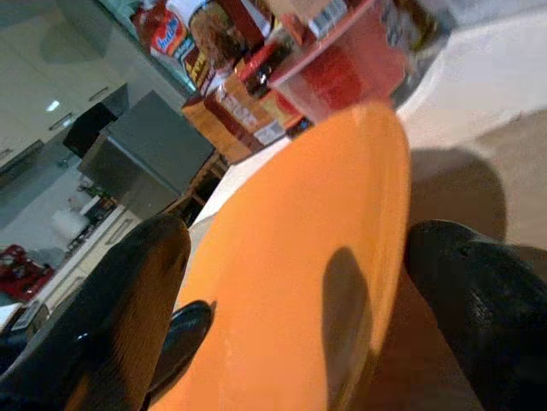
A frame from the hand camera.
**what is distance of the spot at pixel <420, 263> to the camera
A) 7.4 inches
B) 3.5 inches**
B)

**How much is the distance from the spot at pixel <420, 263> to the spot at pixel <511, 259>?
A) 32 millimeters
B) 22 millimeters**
B)

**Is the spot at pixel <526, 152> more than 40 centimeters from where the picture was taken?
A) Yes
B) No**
B)

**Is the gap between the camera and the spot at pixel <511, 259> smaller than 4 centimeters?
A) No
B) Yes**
A)

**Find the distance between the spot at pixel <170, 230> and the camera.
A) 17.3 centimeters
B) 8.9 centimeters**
B)

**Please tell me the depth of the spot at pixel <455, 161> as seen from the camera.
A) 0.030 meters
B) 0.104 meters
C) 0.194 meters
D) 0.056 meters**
C)

